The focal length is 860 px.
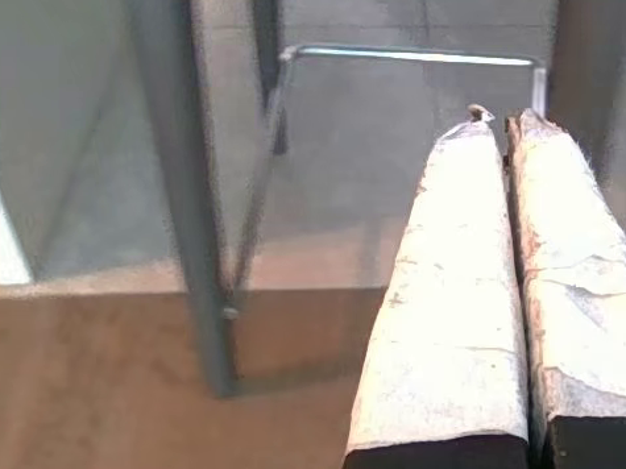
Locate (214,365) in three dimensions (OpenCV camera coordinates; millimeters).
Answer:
(-98, 134, 918)

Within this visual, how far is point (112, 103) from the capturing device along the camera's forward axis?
1345 mm

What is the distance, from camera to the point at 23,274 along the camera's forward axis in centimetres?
108.4

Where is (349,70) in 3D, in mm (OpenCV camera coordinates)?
(62, -265, 1385)

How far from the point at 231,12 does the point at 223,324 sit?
80.8cm

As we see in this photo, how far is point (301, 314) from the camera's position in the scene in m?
1.032

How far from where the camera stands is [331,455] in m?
0.900

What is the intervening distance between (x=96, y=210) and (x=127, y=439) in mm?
361

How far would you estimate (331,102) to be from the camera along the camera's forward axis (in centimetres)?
132.7

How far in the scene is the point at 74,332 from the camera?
3.397ft

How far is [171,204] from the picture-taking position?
776mm

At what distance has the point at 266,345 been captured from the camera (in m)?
1.000

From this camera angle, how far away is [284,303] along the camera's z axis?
3.424 ft

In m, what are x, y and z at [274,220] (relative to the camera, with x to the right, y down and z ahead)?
(-0.046, -0.020, 1.146)

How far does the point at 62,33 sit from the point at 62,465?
0.572 meters

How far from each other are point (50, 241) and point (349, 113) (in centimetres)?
45.8
